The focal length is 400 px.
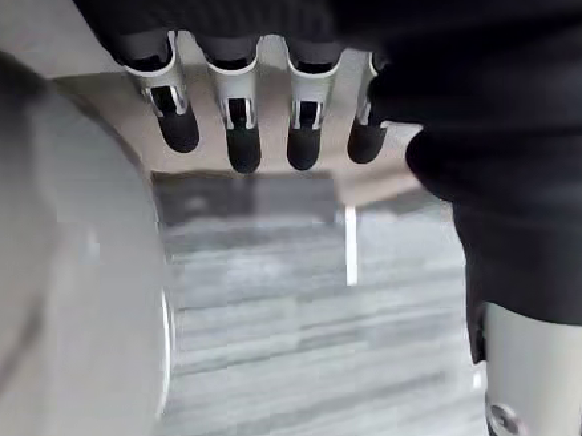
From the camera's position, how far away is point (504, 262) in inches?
2.52

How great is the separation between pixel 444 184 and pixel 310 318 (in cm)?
63.3

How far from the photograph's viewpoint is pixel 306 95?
140mm

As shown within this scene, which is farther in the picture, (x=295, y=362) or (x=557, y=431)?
(x=295, y=362)

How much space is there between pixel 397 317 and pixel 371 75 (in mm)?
648

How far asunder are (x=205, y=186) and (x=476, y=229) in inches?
21.87

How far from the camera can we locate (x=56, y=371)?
0.173m

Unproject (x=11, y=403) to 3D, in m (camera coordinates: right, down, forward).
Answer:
(-0.101, 0.067, 0.156)

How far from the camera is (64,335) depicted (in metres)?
0.177

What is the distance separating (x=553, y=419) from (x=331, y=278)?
60.9 centimetres

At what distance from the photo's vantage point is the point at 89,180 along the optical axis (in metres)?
0.200

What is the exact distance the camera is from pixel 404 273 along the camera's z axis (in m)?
0.731

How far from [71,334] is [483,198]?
17.9cm

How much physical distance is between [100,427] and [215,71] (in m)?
0.169

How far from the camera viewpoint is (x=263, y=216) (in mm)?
631

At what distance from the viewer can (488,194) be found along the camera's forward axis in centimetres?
5.7

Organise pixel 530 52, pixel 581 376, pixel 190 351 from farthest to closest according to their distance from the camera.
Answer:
1. pixel 190 351
2. pixel 581 376
3. pixel 530 52

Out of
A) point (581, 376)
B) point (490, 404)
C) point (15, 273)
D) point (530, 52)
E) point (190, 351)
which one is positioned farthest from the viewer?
point (190, 351)

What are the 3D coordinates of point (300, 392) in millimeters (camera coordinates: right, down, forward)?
(18, 291, 676)

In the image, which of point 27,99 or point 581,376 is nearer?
point 581,376

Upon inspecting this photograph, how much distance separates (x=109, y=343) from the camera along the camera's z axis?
0.654 feet

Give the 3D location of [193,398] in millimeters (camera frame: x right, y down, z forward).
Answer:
(-142, 265, 610)

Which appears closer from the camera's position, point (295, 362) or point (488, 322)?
point (488, 322)
